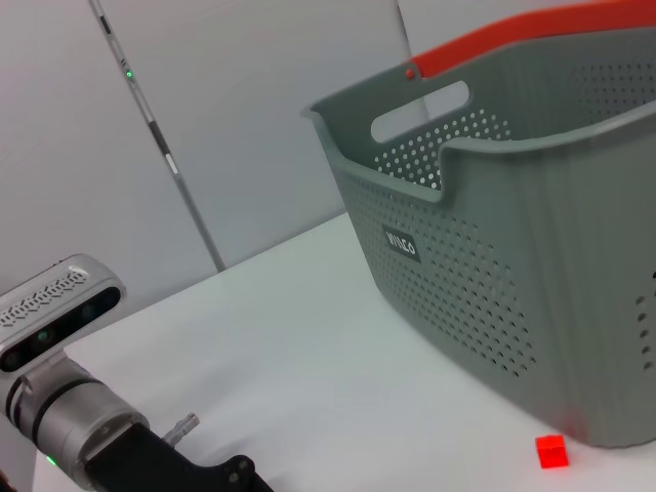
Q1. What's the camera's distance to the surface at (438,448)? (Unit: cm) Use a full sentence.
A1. Measured from the camera, the surface at (438,448) is 41.7 cm away.

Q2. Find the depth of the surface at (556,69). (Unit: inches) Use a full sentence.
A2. From the viewpoint of this photo, the surface at (556,69) is 23.9 in away.

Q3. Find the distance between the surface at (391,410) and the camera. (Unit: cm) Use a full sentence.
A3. Looking through the camera, the surface at (391,410) is about 47.0 cm away.

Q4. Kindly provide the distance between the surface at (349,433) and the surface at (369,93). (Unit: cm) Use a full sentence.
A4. From the surface at (349,433) to the surface at (369,93) it is 32.4 cm.

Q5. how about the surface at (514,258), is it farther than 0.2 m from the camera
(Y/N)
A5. Y

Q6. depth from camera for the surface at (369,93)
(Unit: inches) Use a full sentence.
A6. In camera coordinates, the surface at (369,93) has a depth of 23.9 in.

